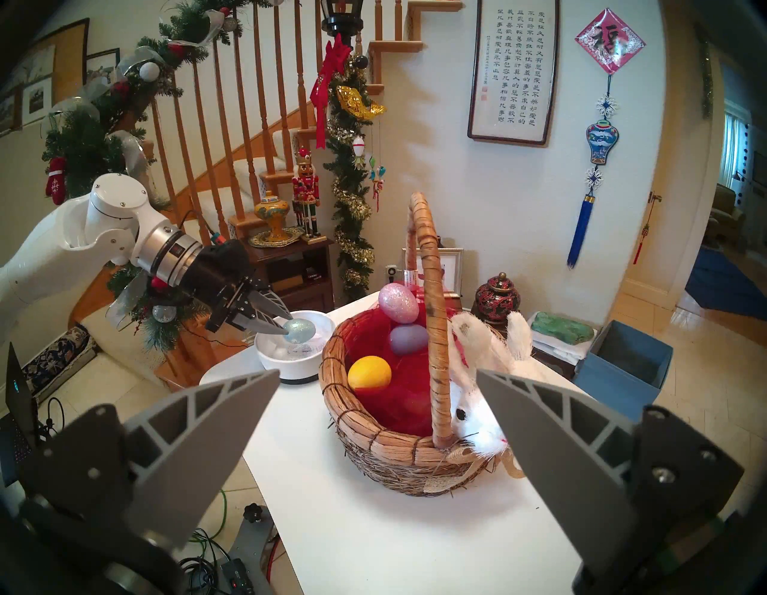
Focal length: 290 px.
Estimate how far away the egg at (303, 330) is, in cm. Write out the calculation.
Physical size ≈ 4.7 cm
Edges: (286, 332), (316, 329)
Size in pixels = √((316 − 286)² + (332 − 329)²) = 30 px
Depth = focal length × physical size ÷ size in pixels = 290 × 4.7 ÷ 30 = 45.4 cm
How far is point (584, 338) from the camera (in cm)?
120.5
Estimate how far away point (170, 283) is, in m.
0.38
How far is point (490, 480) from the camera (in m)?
0.31
